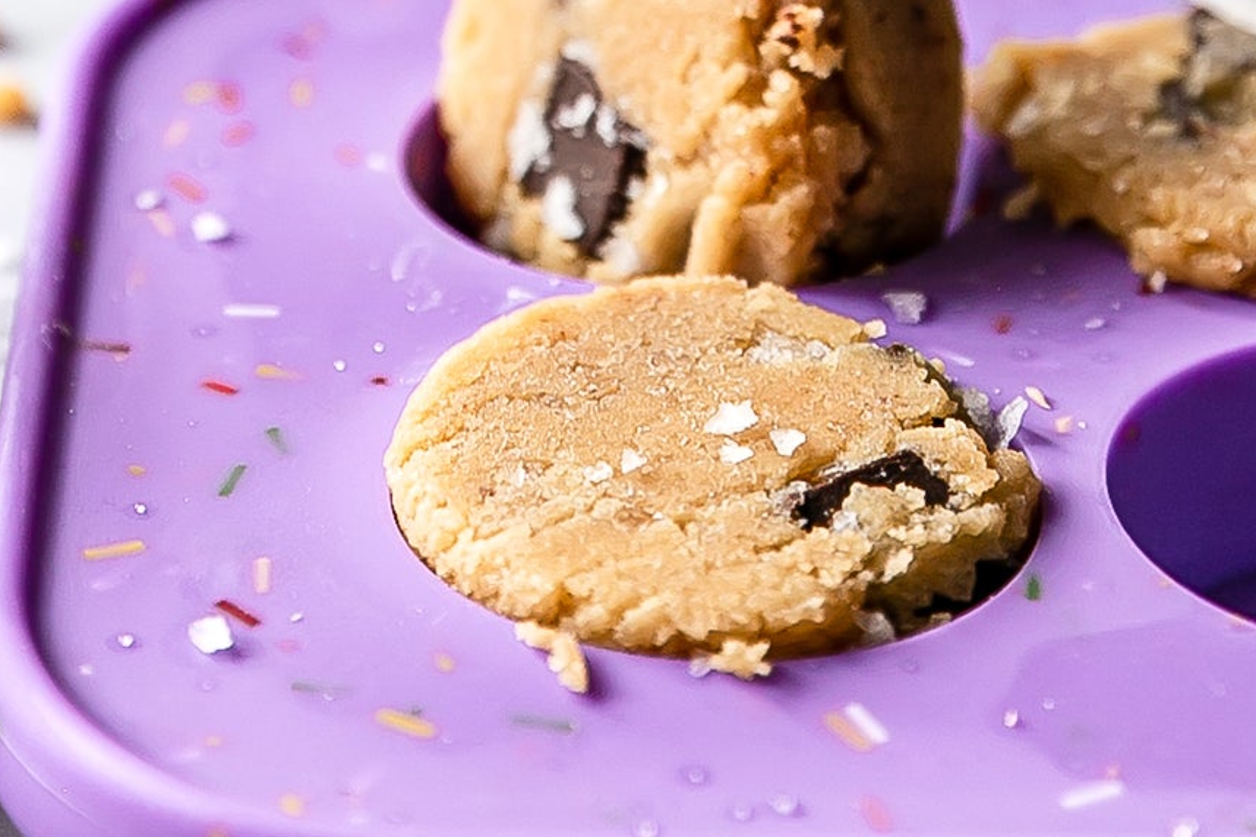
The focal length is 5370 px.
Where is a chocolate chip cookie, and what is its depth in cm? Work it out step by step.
Pixel: (707, 473)
Edges: (394, 451), (1038, 502)
Size in the image = sqrt((1038 - 394)**2 + (502 - 451)**2) = 646 px
Real size ~ 4.1 cm
Distance = focal length * real size / size in the image = 5370 * 4.1 / 646 = 34.1 cm
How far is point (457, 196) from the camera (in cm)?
38.1
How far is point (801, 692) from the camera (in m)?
0.33
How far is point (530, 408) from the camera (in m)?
0.34
